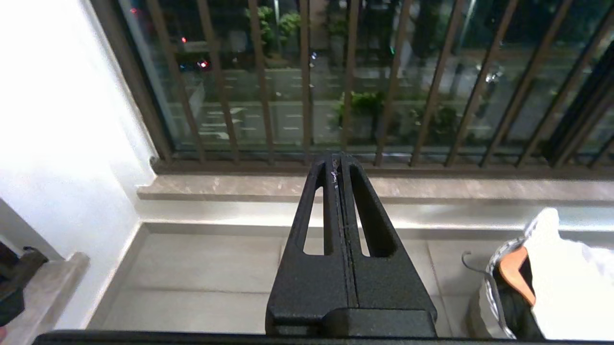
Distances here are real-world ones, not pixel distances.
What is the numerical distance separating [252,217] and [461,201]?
0.751m

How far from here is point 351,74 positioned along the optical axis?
88.8 centimetres

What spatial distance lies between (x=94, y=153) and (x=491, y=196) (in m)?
1.302

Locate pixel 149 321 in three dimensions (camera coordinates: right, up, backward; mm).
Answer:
(-526, -496, -1039)

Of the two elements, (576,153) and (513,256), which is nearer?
(513,256)

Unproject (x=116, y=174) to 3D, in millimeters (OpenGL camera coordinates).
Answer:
(-652, -5, -1070)

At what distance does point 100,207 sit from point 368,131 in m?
0.912

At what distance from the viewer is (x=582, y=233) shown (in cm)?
118.7

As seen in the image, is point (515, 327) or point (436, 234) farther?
point (436, 234)

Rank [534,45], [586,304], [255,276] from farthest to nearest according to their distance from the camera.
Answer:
[255,276]
[534,45]
[586,304]

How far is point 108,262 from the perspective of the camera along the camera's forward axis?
3.513 feet

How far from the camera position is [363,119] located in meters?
1.001

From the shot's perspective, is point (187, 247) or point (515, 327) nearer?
point (515, 327)

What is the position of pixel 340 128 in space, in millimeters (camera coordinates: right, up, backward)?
(110, 148, -1024)

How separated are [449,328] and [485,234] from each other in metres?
0.406

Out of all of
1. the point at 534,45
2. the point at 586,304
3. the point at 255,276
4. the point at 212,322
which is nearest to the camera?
the point at 586,304

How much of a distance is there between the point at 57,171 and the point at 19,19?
1.228 ft

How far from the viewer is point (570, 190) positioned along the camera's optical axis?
3.495 feet

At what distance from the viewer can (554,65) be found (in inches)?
33.51

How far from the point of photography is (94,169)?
0.981 metres

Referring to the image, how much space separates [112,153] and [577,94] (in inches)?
57.10

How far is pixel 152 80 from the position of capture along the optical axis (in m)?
0.988

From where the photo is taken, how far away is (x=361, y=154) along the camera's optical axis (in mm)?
1094
